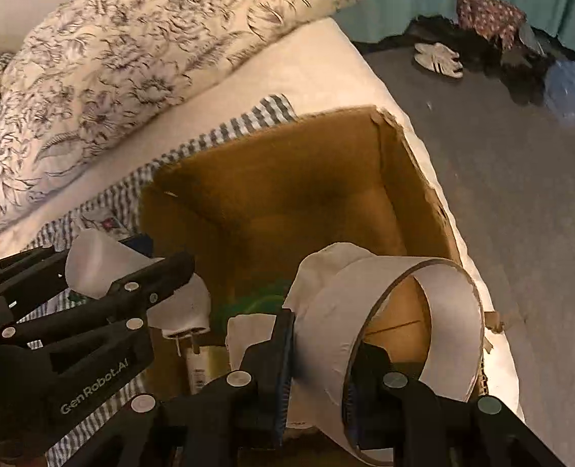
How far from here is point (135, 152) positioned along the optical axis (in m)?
0.52

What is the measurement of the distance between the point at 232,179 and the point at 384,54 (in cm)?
134.0

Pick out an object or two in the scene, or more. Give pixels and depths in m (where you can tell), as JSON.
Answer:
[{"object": "curled white paper ring", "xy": [417, 299]}, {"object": "box", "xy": [275, 142], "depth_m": 0.249}]

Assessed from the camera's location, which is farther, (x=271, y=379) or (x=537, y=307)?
(x=537, y=307)

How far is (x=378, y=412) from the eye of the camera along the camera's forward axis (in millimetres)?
68

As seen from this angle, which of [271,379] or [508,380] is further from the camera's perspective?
[508,380]

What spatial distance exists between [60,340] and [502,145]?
4.247ft

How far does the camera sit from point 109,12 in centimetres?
48.8

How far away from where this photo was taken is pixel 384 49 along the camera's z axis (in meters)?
1.26

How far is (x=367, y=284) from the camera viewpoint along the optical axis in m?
0.10

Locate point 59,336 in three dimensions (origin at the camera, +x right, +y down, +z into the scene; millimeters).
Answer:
(-88, 38, 91)

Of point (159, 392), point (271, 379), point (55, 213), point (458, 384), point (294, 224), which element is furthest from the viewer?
point (55, 213)

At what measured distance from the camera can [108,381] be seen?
8.3 centimetres

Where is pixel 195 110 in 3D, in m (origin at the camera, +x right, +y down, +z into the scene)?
(-0.166, -0.218, 0.513)

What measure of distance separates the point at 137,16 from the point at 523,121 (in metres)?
1.37

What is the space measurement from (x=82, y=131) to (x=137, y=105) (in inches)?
4.76

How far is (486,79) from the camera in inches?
42.29

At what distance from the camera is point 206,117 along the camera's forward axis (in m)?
0.49
